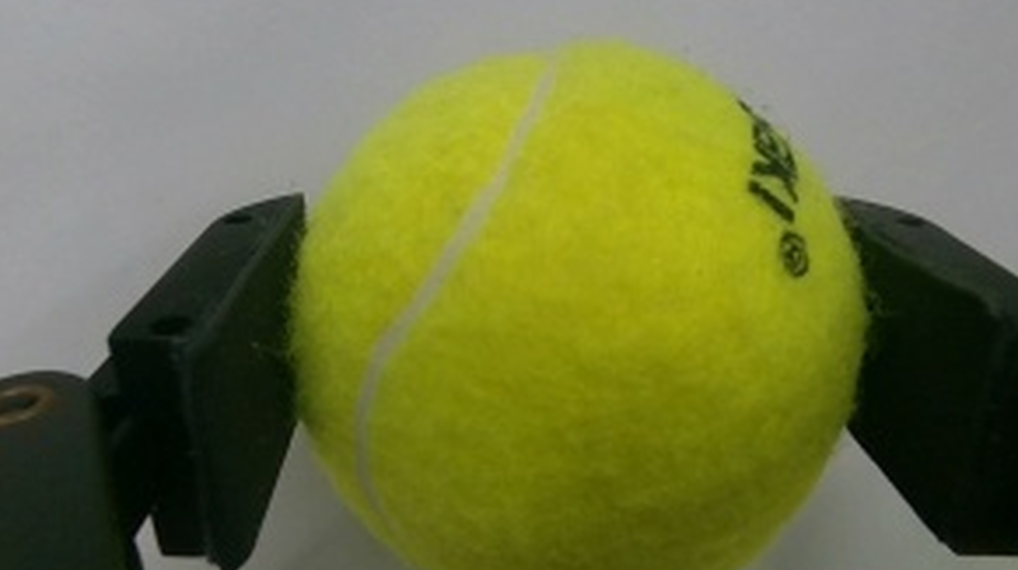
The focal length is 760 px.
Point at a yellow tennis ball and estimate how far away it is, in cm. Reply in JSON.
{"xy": [596, 246], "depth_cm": 7.3}
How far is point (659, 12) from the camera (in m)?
0.152
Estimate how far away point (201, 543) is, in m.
0.080
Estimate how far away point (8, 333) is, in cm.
11.7
